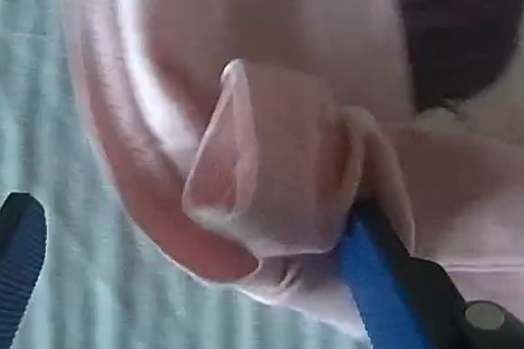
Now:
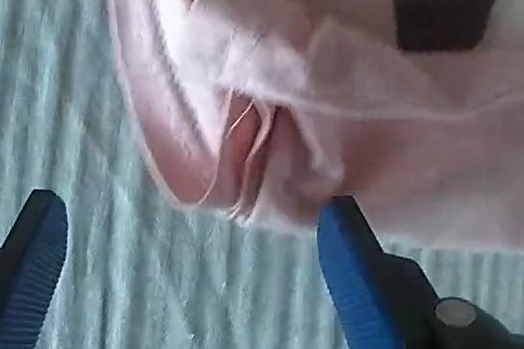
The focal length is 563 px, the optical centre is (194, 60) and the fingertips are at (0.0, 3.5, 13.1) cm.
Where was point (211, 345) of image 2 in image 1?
out of view
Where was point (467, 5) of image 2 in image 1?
[491, 24]
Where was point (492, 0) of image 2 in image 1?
[520, 14]
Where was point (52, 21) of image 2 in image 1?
[13, 100]
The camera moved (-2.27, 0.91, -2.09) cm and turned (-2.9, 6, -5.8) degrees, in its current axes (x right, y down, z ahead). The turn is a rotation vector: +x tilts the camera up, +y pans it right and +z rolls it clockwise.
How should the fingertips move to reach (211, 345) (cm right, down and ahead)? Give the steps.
In image 1: out of view, so can't triangulate
Depth ≈ 14.9 cm
Right of the camera ≈ 0.5 cm
Down from the camera ≈ 8.3 cm
From the fingertips = (right, down, depth) - fingertips = (0.5, 8.3, 14.9) - (0.0, 3.5, 13.1) = (0.5, 4.8, 1.8) cm
Between the fingers? no
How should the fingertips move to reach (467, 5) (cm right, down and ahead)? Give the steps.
In image 1: (491, 24)
Lens distortion: noticeable, but triangulation still works here
With the camera's turn undone = (491, 24) rotated by (2.9, -6, 5.8) degrees = (424, 24)
Disparity in x = 424 - 467 = -43 px
Pixels from centre = 424 - 194 = 230 px
Depth = (focal length * move right - pixels from centre * move ahead) / disparity = (563 * (-2.27) - 230 * (-2.09)) / (-43) = (-1278.01 - (-480.7)) / (-43) = -797.31 / (-43) = 18.5 cm
Right of the camera ≈ 9.8 cm
Down from the camera ≈ -2.0 cm
From the fingertips = (right, down, depth) - fingertips = (9.8, -2.0, 18.5) - (0.0, 3.5, 13.1) = (9.8, -5.5, 5.4) cm
Between the fingers? no
